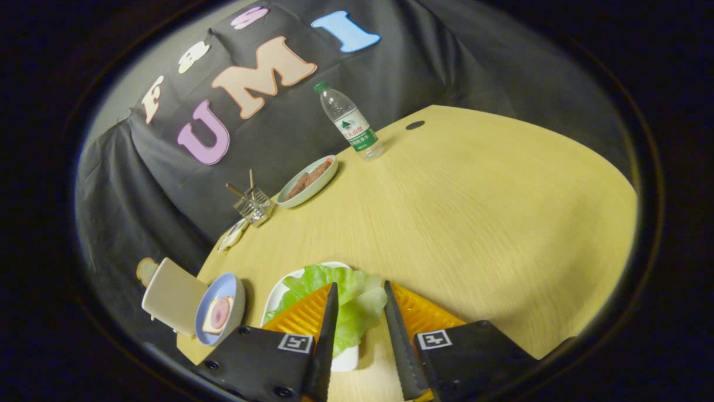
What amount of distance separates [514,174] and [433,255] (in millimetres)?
144

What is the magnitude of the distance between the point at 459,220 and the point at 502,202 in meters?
0.052

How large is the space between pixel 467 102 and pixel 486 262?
2.592ft

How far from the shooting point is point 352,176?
410 millimetres

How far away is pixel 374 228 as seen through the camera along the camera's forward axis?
238mm

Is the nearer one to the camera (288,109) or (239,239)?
(239,239)

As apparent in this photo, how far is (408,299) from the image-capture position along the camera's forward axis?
0.110 meters

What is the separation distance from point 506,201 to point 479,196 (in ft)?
0.109

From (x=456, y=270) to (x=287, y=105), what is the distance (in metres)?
0.784

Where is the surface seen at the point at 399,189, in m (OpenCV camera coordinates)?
(0.062, -0.020, 0.278)

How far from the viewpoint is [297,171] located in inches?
31.26

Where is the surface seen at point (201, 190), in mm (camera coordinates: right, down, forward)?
(-820, -78, 771)

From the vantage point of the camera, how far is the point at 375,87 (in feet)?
1.945

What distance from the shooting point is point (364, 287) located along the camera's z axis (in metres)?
0.151

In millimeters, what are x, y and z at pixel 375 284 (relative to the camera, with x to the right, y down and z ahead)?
(15, 82, 151)

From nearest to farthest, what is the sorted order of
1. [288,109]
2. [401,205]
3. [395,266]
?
[395,266], [401,205], [288,109]

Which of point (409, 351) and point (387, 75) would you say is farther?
point (387, 75)

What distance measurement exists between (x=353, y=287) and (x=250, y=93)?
84.6cm

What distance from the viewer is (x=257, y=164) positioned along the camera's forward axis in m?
0.755

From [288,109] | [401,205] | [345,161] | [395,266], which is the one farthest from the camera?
[288,109]

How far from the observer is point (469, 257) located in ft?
0.437

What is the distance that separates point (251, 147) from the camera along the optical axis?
710mm

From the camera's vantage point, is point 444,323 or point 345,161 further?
point 345,161
